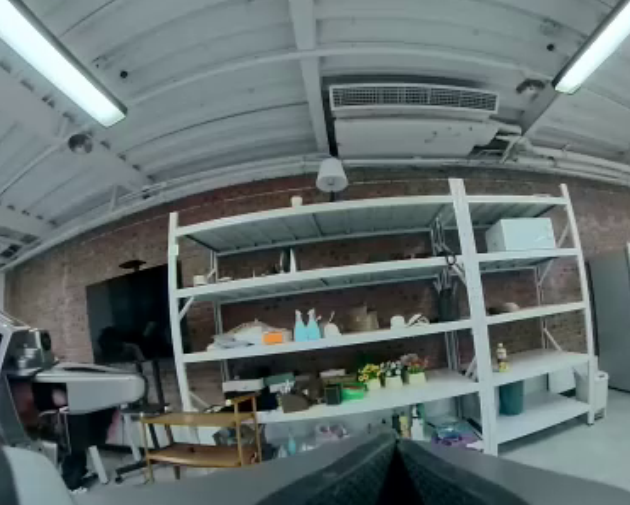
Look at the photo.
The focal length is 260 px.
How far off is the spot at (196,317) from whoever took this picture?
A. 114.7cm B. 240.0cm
B
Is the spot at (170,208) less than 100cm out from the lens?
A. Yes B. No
B
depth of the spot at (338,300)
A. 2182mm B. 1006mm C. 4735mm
A
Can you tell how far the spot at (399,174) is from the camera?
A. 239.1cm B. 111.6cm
A
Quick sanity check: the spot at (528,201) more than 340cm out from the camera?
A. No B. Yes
A
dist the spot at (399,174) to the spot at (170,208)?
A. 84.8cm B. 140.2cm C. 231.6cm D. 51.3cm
C
